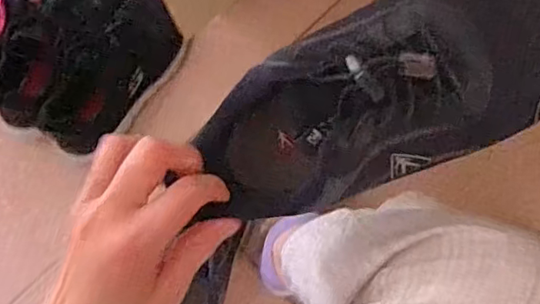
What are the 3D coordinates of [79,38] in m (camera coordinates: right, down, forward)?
(-0.282, -0.171, 0.849)

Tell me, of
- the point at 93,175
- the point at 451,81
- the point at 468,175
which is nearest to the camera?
the point at 451,81

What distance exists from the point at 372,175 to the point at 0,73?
27.04 inches

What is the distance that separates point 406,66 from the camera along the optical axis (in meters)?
0.30

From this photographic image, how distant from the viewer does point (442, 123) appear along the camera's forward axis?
1.060ft

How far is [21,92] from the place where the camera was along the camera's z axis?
0.85m

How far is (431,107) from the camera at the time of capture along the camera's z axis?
318 mm

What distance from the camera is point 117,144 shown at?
350 mm

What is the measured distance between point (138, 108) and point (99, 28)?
0.442 ft

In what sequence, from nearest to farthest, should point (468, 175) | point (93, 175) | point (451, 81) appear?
point (451, 81)
point (93, 175)
point (468, 175)

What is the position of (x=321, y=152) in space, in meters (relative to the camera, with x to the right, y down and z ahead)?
(0.032, 0.000, 0.337)

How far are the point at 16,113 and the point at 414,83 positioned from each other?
0.71 m

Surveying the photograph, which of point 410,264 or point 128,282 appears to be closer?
point 128,282

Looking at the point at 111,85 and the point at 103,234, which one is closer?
the point at 103,234

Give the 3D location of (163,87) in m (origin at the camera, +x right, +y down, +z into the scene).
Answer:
(-0.167, -0.104, 0.894)

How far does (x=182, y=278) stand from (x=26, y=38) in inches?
24.87

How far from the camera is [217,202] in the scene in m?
0.35

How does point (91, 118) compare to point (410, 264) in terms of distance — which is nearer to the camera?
point (410, 264)

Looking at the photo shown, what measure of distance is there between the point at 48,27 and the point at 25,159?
199 mm

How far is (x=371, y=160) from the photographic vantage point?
13.49 inches

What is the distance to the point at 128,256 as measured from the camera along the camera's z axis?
0.32 meters

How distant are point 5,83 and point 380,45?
70.4 centimetres

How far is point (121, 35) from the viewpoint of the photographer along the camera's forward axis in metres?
0.85
